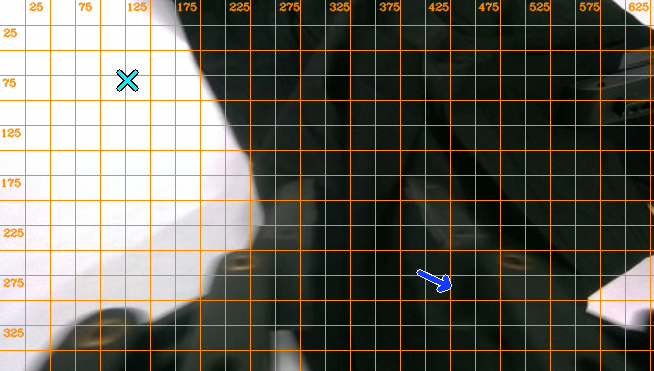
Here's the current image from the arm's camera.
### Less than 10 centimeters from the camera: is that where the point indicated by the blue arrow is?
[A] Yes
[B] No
[A] Yes

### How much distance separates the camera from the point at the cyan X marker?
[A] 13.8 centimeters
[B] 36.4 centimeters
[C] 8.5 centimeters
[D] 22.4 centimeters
[A] 13.8 centimeters

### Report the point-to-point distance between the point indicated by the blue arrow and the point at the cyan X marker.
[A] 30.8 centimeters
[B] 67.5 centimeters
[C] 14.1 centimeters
[C] 14.1 centimeters

